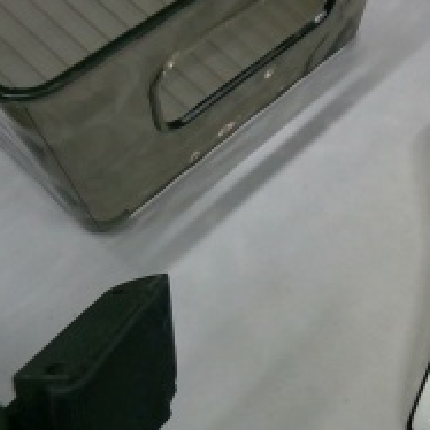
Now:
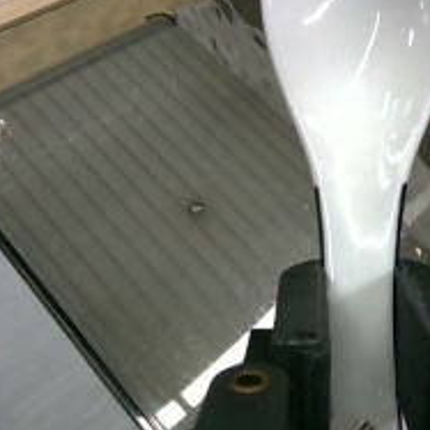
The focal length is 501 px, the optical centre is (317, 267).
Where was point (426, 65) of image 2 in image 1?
moved
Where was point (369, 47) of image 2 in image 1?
moved
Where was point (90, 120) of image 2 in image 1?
out of view
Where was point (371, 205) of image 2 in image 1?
moved
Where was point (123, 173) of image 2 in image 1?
out of view
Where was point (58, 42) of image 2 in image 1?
out of view
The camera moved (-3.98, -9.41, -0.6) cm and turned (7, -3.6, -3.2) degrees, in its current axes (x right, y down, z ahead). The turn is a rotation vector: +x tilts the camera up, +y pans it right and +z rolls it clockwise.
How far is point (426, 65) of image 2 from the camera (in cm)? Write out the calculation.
Match in image 1: it moved, so can't triangulate
Estimated depth ≈ 8.8 cm
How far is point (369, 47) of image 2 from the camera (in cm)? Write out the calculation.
Match in image 1: it moved, so can't triangulate
Estimated depth ≈ 8.8 cm
